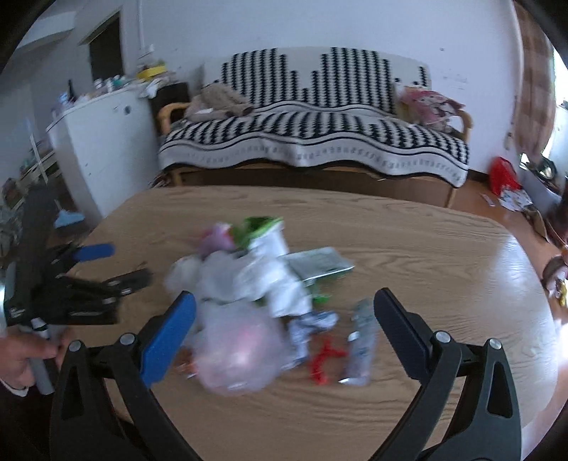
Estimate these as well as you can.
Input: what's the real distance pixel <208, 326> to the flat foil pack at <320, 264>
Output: ~16.9 centimetres
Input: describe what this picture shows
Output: A black gripper with blue pads is over a wooden table with a pile of plastic bags and wrappers, with a sofa under a patterned cover behind it.
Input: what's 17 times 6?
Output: 102
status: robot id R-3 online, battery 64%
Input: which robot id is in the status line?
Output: R-3
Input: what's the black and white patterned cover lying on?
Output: the sofa
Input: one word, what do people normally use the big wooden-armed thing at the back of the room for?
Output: sitting
